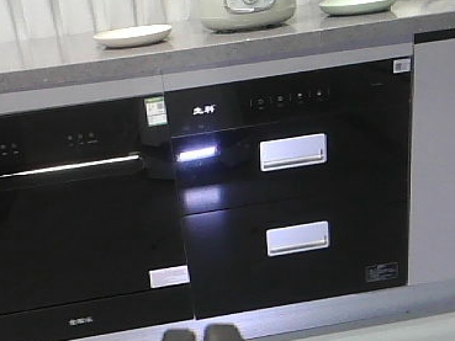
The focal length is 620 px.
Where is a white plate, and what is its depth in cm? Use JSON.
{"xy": [149, 33], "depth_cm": 145.2}
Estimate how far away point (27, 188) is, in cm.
143.0
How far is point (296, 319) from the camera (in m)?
1.70
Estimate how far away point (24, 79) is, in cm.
133.9
